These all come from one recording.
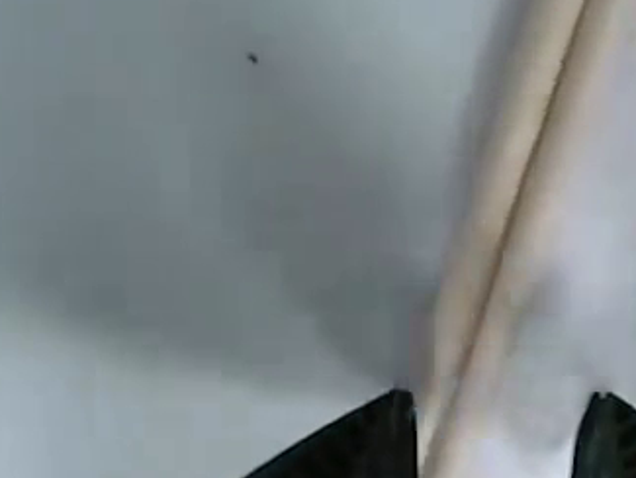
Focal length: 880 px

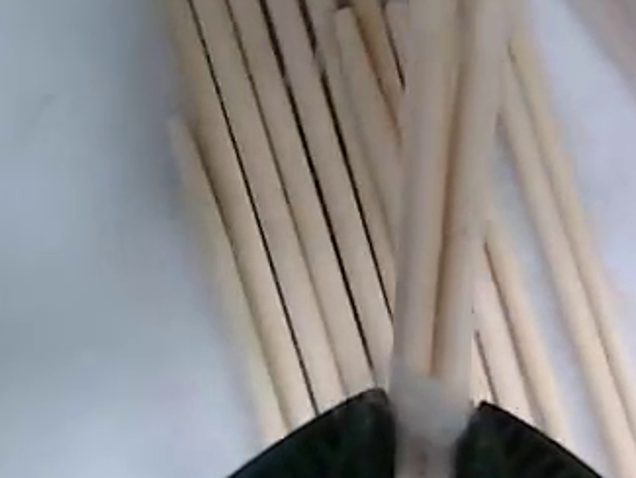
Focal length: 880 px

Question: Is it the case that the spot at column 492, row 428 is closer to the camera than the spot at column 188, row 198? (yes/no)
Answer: yes

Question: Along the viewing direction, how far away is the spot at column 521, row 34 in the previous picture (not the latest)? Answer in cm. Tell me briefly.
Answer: Its depth is about 12.2 centimeters.

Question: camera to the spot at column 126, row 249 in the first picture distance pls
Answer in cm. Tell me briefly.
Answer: Roughly 14.4 centimeters from the viewpoint.

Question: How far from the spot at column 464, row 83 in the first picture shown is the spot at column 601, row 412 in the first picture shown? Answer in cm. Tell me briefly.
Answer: Roughly 5.1 centimeters.

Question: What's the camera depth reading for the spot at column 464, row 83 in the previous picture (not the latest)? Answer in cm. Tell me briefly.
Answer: That's 12.6 centimeters.

